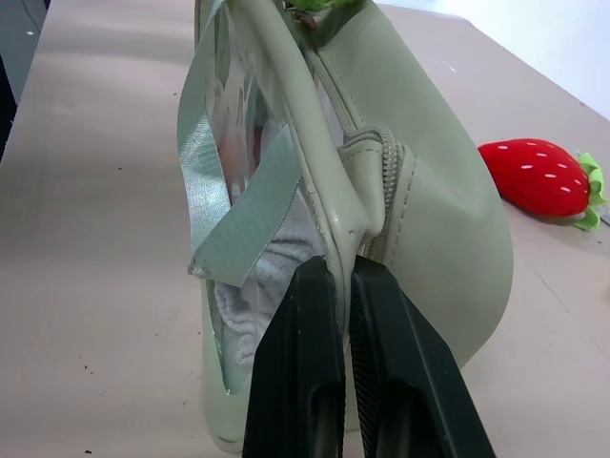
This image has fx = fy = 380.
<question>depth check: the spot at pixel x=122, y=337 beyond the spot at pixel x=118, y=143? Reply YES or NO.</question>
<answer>NO</answer>
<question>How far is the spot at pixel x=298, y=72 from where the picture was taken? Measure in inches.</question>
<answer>4.3 inches</answer>
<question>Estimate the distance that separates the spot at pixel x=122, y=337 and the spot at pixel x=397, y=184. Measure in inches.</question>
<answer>6.4 inches</answer>
